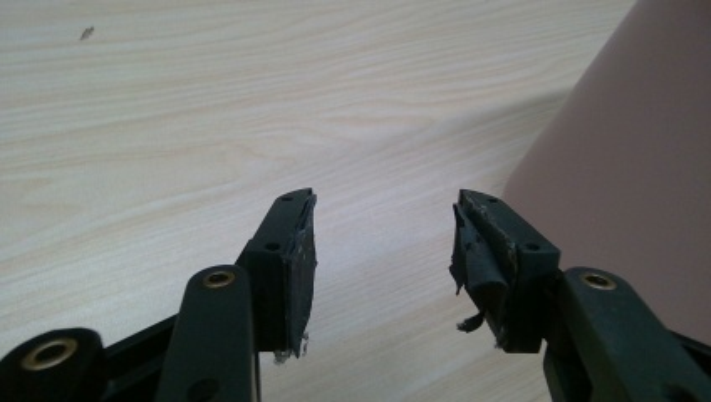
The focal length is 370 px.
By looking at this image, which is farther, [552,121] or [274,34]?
[274,34]

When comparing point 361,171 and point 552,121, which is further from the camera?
point 361,171

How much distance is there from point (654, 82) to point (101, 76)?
10.68 inches

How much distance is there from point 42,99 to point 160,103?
0.061 meters

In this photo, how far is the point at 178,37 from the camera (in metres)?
0.249

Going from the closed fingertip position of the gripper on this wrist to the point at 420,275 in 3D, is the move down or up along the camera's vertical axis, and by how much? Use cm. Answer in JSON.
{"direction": "down", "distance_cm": 2.7}

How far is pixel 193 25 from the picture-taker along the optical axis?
0.258m

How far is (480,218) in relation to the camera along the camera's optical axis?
93mm

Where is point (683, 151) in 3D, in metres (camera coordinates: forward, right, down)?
(0.110, 0.100, -0.015)

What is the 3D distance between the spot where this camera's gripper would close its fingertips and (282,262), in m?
0.046

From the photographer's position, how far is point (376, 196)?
194mm

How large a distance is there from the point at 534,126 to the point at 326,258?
0.562 ft

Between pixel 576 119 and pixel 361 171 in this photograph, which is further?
pixel 361 171

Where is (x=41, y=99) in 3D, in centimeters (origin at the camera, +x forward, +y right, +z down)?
(20.2, -17.6, -5.7)

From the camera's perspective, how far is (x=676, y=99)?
108mm

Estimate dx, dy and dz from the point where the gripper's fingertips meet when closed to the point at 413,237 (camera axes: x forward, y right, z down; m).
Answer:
(0.069, 0.019, 0.010)

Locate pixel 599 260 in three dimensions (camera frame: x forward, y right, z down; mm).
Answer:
(147, 99, 24)

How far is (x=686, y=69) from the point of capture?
103mm

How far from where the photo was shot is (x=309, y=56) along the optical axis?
25.6cm

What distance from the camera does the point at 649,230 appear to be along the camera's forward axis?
0.126 m

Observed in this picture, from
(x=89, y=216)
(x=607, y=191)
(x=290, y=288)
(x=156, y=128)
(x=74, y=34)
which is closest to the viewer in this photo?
(x=290, y=288)

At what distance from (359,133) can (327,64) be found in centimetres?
6.8

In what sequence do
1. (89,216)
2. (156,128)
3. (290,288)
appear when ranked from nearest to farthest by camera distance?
(290,288), (89,216), (156,128)

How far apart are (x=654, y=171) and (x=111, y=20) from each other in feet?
1.046

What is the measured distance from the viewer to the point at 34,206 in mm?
166

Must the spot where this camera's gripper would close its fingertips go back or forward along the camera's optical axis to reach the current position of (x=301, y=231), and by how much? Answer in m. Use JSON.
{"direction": "back", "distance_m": 0.027}

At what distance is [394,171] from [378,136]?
2.8 cm
